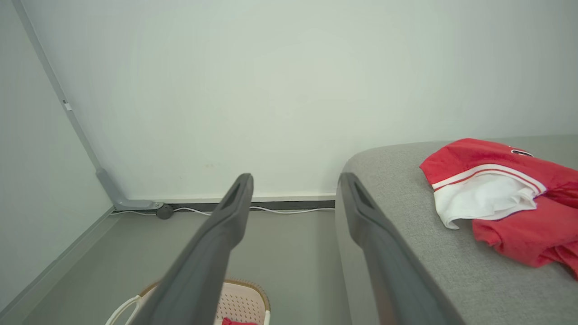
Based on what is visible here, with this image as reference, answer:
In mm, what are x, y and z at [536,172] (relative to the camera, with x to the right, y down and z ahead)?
(335, 16, 286)

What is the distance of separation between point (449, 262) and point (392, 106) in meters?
0.527

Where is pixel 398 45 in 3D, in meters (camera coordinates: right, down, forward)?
(0.304, -0.317, 0.607)

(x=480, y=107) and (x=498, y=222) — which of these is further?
(x=480, y=107)

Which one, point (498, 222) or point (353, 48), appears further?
point (353, 48)

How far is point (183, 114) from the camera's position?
758mm

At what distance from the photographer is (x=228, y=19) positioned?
0.610m

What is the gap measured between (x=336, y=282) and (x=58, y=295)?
2.736 ft

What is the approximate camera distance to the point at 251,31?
0.620 m

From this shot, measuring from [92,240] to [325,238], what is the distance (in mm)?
870

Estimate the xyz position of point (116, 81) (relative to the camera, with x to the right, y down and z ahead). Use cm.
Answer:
(-56.9, -26.1, 72.3)

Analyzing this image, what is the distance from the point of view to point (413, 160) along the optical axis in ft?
1.574

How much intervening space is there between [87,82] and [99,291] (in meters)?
0.674

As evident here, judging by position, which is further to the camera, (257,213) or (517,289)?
(257,213)

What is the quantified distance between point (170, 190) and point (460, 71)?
3.594 feet

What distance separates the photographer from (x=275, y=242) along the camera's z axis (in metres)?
0.737

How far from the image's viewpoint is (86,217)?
2.664ft

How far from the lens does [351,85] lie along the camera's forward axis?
2.191 feet

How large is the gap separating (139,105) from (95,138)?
25.8 centimetres

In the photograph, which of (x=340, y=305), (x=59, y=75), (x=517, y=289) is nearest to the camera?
(x=517, y=289)

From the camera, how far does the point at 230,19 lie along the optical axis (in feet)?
1.999

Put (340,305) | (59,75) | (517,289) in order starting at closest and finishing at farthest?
(517,289) < (340,305) < (59,75)

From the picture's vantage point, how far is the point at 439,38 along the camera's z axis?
0.589 m
